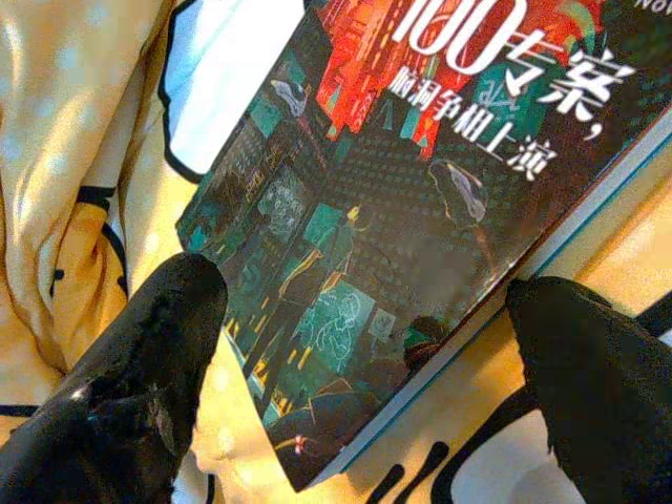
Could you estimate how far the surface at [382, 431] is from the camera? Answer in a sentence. In camera coordinates, the surface at [382, 431] has a depth of 132 millimeters.
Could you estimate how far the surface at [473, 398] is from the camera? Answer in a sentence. In camera coordinates, the surface at [473, 398] has a depth of 117 millimeters.
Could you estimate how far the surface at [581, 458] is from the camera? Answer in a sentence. In camera coordinates, the surface at [581, 458] has a depth of 74 millimeters.
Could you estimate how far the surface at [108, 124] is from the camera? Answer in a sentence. In camera coordinates, the surface at [108, 124] has a depth of 233 millimeters.
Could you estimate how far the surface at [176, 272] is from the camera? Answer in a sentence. In camera coordinates, the surface at [176, 272] has a depth of 85 millimeters.
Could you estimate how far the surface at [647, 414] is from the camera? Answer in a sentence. In camera coordinates, the surface at [647, 414] has a depth of 61 millimeters.
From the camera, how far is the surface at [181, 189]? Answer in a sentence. The depth of the surface at [181, 189] is 231 millimeters.
